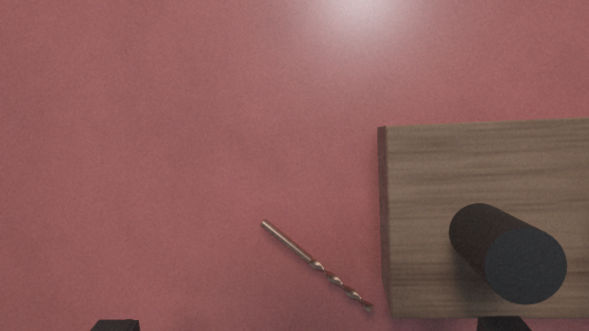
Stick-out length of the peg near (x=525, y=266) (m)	0.03 metres
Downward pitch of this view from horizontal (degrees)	83°
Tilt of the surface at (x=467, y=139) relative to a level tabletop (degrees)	0°
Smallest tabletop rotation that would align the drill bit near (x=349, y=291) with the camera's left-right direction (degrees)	38°
